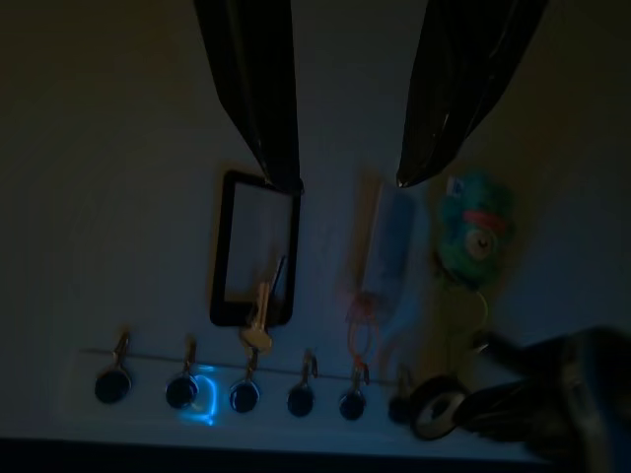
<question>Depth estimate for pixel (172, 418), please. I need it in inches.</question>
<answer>11</answer>
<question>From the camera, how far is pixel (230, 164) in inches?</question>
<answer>12</answer>
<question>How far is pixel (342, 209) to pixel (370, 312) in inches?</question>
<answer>3</answer>
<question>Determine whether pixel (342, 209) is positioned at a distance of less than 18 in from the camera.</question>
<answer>Yes.</answer>
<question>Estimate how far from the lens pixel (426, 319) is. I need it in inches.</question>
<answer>14</answer>
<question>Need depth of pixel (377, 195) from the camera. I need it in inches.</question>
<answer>13</answer>
